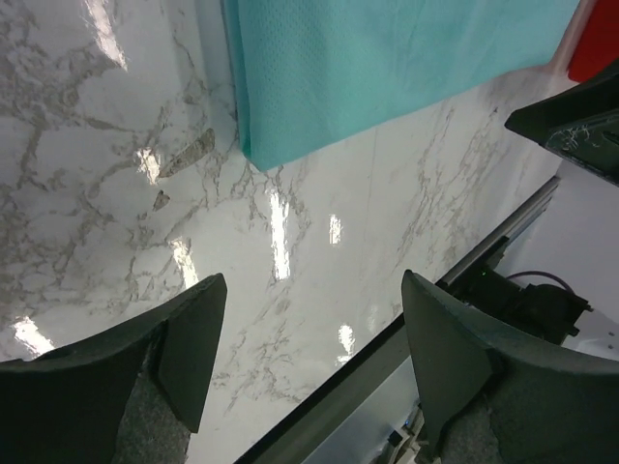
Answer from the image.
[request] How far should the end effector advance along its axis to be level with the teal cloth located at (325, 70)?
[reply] 5.6 centimeters or so.
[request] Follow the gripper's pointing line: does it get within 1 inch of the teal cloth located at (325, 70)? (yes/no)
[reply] no
